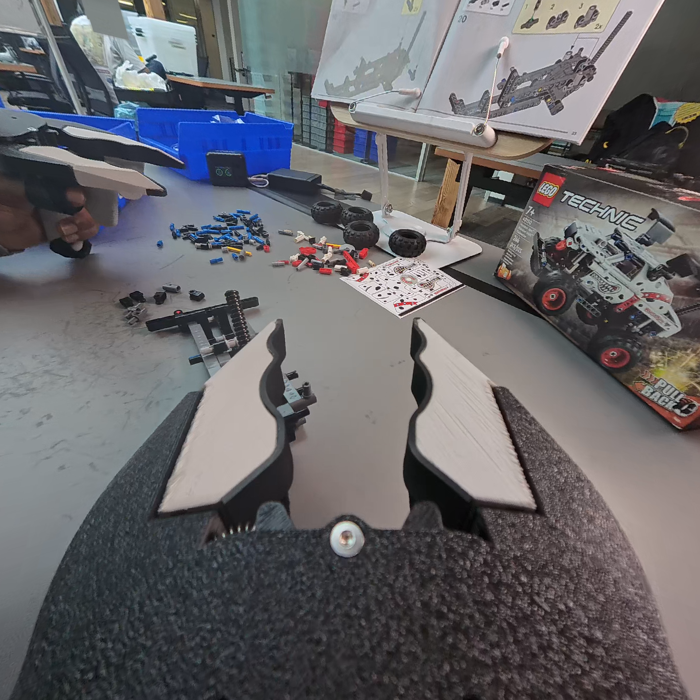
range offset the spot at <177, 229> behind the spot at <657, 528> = 25.3 centimeters
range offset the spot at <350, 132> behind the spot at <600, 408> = 443.3 centimeters
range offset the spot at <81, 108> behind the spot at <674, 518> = 164.5 centimeters
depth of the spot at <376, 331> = 30.6 centimeters
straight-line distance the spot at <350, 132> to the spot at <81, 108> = 385.3 centimeters
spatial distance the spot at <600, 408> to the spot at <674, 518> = 8.7 centimeters
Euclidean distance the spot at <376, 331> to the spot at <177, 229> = 35.1 centimeters
